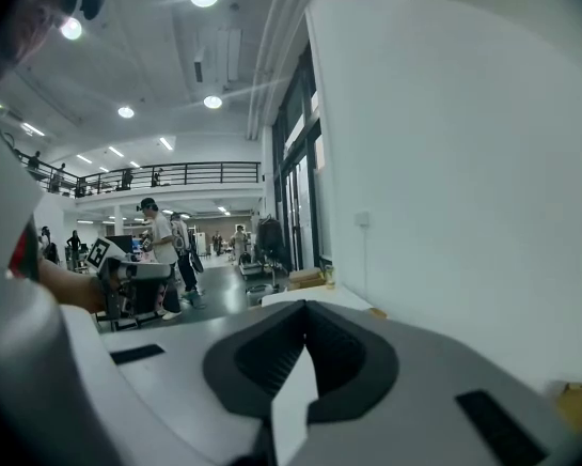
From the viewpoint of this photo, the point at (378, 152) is 0.73 m away.
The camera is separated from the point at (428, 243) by 0.53 m.
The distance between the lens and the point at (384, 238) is 0.77 m.
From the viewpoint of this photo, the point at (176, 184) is 4.63 m away.
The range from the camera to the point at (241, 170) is 5.13 m.
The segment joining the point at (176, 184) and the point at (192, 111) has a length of 2.45 m.
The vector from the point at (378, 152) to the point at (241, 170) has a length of 5.17 m.
